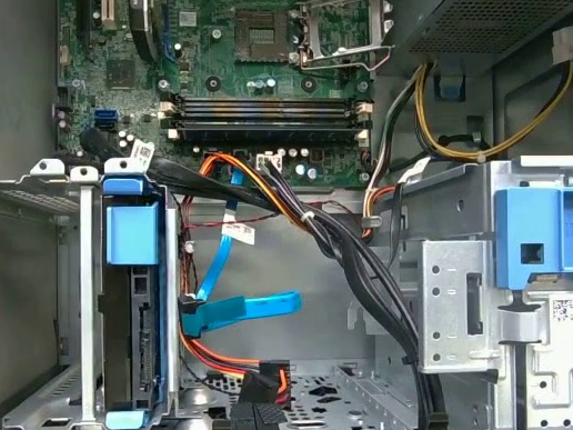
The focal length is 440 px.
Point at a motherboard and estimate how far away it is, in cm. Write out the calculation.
Location: (188, 68)
Opposite edges: (59, 86), (371, 86)
Apparent size = 371 - 59 = 312 px
Real size ≈ 24.2 cm
Distance = focal length · real size / apparent size = 440 · 24.2 / 312 = 34.1 cm
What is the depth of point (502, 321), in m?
0.20
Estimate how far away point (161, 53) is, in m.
0.33
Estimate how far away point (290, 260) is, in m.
0.36
